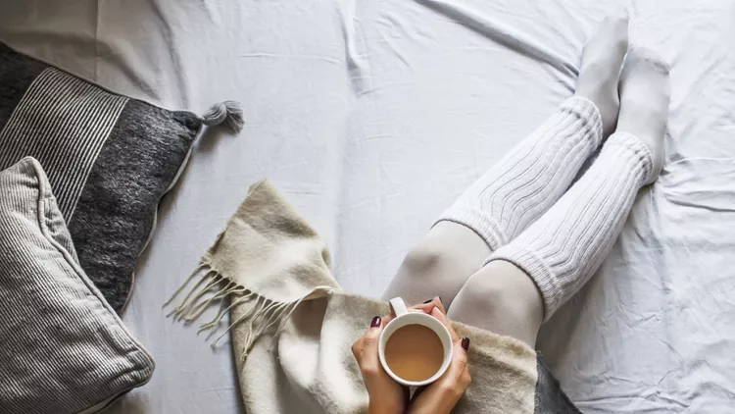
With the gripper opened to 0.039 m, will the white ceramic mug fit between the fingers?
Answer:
nope
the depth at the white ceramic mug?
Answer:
Close to 1.29 m.
